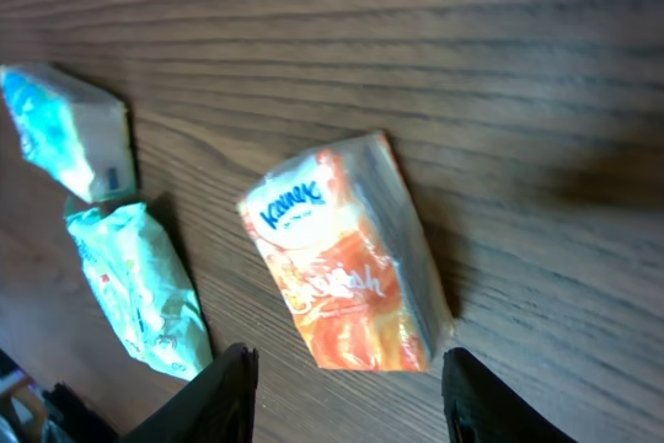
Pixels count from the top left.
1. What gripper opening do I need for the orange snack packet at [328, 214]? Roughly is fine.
In reality, the orange snack packet at [328, 214] is 0.05 m wide.
